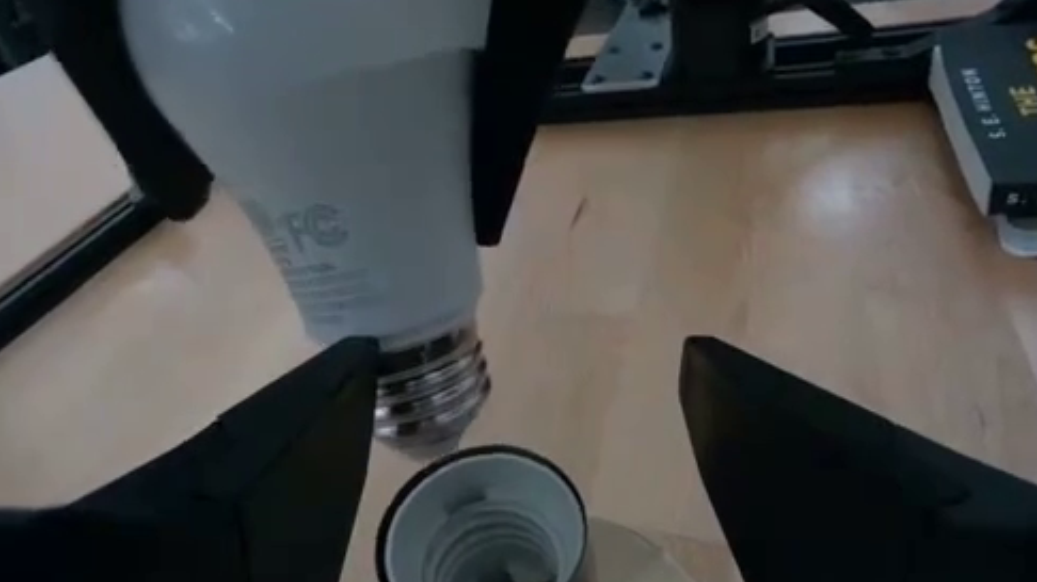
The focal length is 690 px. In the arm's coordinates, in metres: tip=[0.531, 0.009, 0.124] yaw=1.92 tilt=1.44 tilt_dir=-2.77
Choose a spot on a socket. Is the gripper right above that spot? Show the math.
Socket: at (483, 538)
Where the gripper would land: (562, 549)
Error right in the picture ≈ -0.016 m
Error up in the picture ≈ 0.006 m
Picture right, in the arm's axes = (cos(yaw), sin(yaw)) = (cos(1.92), sin(1.92)) = (-0.342, 0.940)
Picture up, in the arm's axes = (-sin(yaw), cos(yaw)) = (-0.940, -0.342)
Move = error right × picture right + error up × picture up = -0.016 × (-0.342, 0.940) + 0.006 × (-0.940, -0.342) = (0.000, -0.017) m
Goal = tip + move = (0.531, 0.009) + (0.000, -0.017) = (0.531, -0.008) m
Length of the move = √(0.000² + (-0.017)²) = 0.017 m
Lined up (within 0.02 m)? 0.017 < 0.02, so yes
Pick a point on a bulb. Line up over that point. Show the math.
Bulb: at (321, 103)
Where the gripper would land: (562, 549)
Error right in the picture ≈ -0.021 m
Error up in the picture ≈ -0.001 m
Picture right, in the arm's axes = (cos(yaw), sin(yaw)) = (cos(1.92), sin(1.92)) = (-0.342, 0.940)
Picture up, in the arm's axes = (-sin(yaw), cos(yaw)) = (-0.940, -0.342)
Move = error right × picture right + error up × picture up = -0.021 × (-0.342, 0.940) + (-0.001) × (-0.940, -0.342) = (0.008, -0.019) m
Goal = tip + move = (0.531, 0.009) + (0.008, -0.019) = (0.539, -0.010) m
Length of the move = √(0.008² + (-0.019)²) = 0.021 m
Lined up already (within 0.02 m)? 0.021 ≥ 0.02, so no
